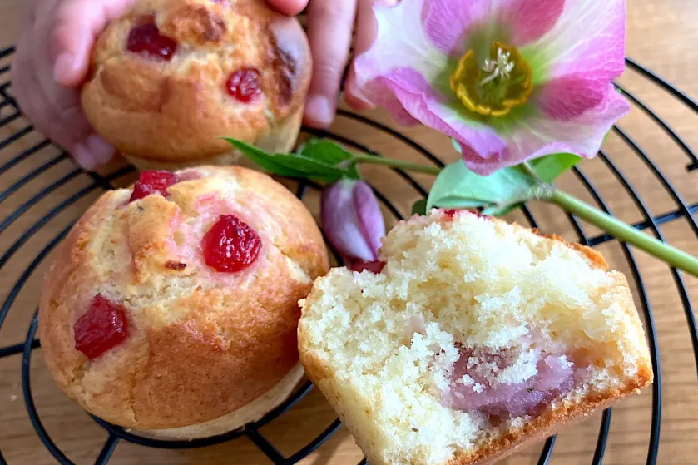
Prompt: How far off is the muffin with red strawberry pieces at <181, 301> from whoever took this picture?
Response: around 160mm

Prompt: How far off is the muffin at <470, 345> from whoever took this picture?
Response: around 154mm

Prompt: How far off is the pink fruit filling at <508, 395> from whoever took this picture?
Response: around 149mm

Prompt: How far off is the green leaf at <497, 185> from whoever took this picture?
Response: around 171mm

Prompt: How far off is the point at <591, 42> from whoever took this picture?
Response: around 156mm

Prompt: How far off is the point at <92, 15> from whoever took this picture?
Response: around 199mm

